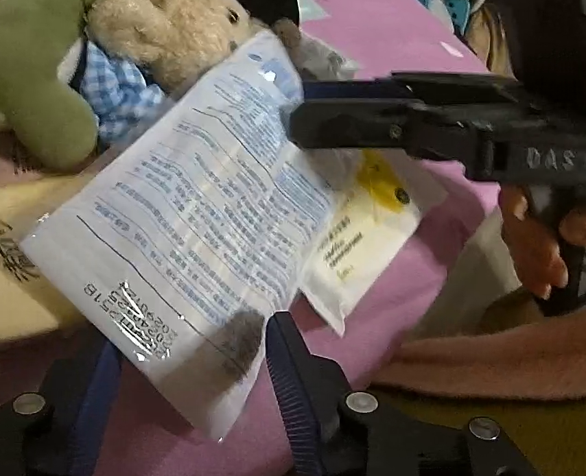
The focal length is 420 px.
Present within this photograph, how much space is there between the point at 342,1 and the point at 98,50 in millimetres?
253

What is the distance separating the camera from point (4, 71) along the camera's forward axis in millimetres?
102

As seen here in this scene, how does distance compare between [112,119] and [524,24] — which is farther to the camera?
[524,24]

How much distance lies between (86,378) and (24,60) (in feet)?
0.33

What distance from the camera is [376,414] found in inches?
3.04

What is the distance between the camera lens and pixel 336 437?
76 millimetres

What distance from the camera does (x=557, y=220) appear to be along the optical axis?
0.18 metres

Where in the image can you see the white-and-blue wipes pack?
[194,206]

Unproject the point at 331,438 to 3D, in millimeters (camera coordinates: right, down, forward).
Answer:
(9, 38, 74)

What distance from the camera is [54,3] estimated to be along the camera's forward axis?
0.368ft

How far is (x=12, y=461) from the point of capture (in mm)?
51

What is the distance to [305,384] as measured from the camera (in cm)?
8.8

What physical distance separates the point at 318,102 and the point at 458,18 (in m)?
0.93

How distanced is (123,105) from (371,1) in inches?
11.97

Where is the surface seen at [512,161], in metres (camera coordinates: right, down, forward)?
(0.084, -0.026, 0.142)

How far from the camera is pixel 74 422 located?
6.6 cm

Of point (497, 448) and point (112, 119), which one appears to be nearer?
point (497, 448)
